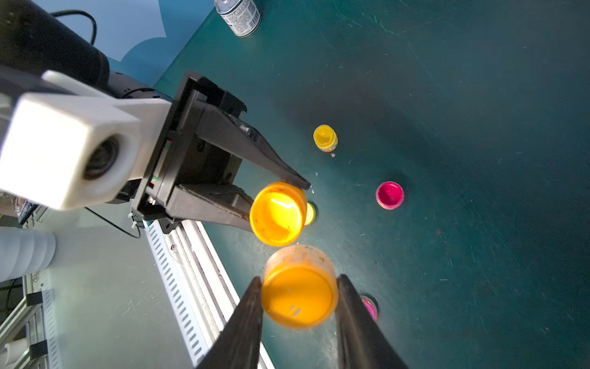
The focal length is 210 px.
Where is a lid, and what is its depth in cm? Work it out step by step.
Location: (300, 290)
Edges: (262, 287), (336, 287)
Apparent span = 336 − 262 = 74 px
Real span ≈ 3.1 cm
Depth = focal length × real span ÷ apparent span = 210 × 3.1 ÷ 74 = 8.8 cm
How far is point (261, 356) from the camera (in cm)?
30.9
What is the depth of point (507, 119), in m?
0.257
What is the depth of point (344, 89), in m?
0.348
